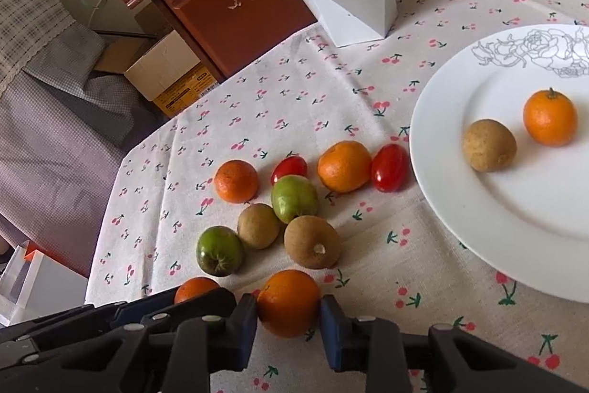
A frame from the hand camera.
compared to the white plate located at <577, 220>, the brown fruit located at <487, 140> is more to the left in this shot.
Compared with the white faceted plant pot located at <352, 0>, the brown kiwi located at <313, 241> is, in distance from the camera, closer.
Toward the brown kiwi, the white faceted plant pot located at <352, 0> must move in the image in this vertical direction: down.
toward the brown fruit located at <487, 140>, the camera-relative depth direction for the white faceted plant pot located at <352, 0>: closer
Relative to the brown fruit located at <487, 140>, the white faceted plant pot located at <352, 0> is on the left in the image.
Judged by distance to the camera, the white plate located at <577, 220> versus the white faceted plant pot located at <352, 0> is closer.
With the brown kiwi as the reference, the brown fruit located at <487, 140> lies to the right in the picture.
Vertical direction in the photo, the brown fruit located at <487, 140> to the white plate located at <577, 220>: down.
